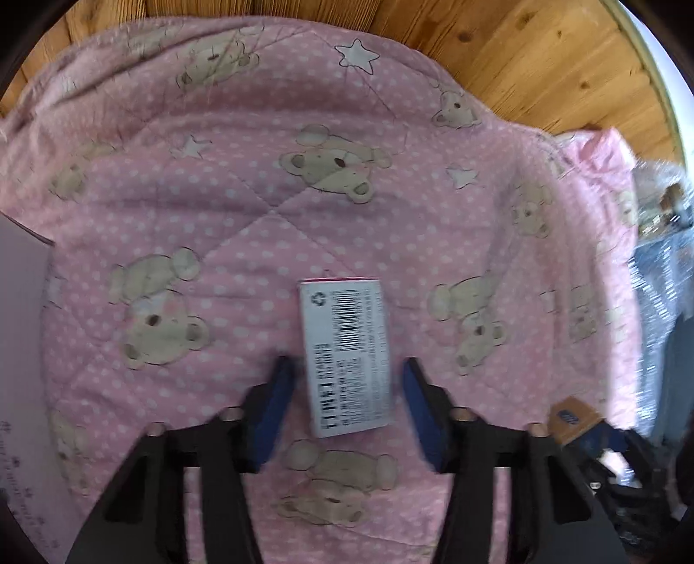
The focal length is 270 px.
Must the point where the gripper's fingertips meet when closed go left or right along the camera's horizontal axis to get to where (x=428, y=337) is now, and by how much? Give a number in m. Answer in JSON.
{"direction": "right", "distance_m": 0.044}

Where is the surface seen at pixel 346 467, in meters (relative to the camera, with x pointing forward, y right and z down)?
(0.116, 0.000, 0.089)

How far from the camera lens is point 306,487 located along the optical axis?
10.9cm

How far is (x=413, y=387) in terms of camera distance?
0.104 m

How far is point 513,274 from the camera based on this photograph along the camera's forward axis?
0.542 feet

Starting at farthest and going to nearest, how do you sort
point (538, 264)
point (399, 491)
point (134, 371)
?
point (538, 264)
point (399, 491)
point (134, 371)

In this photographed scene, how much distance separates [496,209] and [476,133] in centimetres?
7.0

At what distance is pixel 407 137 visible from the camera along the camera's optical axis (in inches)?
6.08

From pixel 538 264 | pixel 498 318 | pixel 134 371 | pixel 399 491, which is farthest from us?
pixel 538 264

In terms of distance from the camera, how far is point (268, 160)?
0.126 metres

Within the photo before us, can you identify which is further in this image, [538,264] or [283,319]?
[538,264]

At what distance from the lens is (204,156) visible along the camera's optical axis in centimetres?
12.0

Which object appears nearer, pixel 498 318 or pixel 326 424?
pixel 326 424

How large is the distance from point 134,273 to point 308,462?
0.428ft

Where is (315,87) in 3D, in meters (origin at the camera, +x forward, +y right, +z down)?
(0.129, -0.019, -0.128)

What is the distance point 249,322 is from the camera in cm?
11.8

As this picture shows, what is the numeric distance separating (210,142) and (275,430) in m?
0.153

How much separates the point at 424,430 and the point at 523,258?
0.158 m

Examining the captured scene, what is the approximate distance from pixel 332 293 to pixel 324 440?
0.235 feet

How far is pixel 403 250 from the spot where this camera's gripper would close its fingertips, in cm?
6.7

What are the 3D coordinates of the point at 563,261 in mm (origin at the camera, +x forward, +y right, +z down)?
(182, 196, -30)

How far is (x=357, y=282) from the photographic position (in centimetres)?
11.9

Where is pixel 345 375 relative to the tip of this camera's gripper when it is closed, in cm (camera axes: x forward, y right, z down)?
(-2.0, -0.1, 0.0)

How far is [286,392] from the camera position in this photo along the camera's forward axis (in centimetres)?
10.4

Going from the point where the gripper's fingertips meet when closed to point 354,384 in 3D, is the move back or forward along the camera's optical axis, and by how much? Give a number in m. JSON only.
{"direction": "back", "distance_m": 0.019}

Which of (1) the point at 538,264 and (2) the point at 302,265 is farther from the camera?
(1) the point at 538,264

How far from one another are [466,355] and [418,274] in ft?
0.185
